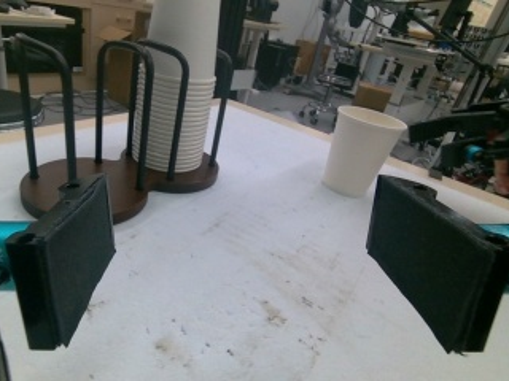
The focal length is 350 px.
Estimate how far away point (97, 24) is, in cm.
265.8
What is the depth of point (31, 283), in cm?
6.7
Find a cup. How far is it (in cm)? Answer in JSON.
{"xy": [368, 130], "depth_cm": 36.5}
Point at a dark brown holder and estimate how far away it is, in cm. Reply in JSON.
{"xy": [134, 180], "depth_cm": 33.0}
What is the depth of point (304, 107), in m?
3.446
